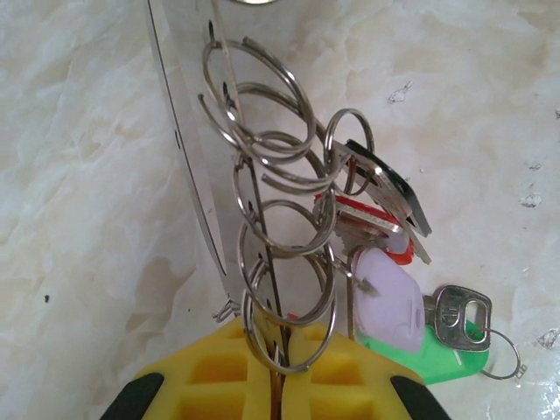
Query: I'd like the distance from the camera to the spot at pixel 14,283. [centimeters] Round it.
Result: 20
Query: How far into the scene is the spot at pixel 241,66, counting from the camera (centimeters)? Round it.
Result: 21
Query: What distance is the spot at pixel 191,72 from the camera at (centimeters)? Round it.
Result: 22
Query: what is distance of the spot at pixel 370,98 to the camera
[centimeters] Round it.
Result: 18
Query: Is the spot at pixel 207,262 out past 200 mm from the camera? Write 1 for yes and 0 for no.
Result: 0
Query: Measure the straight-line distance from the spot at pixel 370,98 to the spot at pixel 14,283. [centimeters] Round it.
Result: 23
